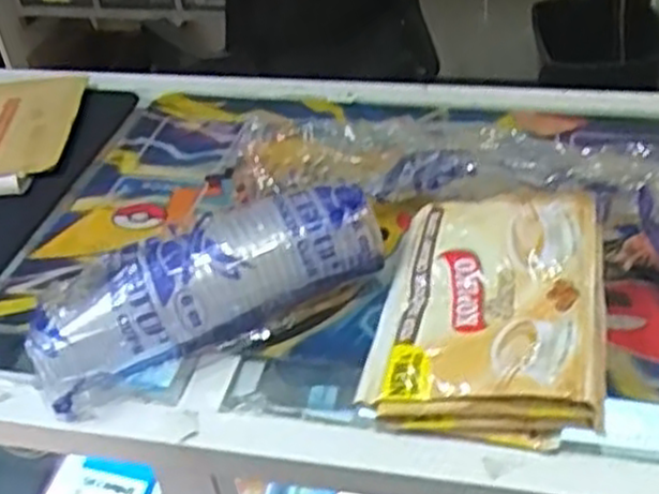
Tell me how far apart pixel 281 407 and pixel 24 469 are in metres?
0.327

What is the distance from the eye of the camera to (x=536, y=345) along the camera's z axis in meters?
0.450

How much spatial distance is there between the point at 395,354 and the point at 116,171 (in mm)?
322

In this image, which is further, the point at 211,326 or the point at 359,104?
the point at 359,104

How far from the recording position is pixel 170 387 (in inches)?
19.93

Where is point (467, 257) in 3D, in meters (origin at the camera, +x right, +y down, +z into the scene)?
(0.084, 0.007, 0.507)

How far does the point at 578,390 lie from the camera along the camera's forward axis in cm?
40.9

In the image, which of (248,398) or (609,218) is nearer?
(248,398)

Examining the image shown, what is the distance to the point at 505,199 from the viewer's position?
0.538 metres

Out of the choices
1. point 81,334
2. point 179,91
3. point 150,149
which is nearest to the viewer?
point 81,334

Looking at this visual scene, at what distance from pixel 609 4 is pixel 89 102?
1.921 m

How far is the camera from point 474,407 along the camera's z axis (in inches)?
17.10

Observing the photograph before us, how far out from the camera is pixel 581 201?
1.665ft

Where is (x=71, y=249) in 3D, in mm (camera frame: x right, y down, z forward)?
(-183, 2, 605)

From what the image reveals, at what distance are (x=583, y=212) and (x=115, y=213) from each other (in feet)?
1.123

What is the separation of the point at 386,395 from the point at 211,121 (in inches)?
14.09

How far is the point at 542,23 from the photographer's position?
2338 millimetres

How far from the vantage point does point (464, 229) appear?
1.749 ft

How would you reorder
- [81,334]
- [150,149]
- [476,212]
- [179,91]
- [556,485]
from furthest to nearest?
[179,91], [150,149], [476,212], [81,334], [556,485]

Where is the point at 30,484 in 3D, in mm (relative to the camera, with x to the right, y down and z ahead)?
(-243, 193, 691)

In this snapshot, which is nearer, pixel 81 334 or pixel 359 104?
pixel 81 334

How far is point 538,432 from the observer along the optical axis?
1.422 feet

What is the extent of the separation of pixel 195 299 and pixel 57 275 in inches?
5.94
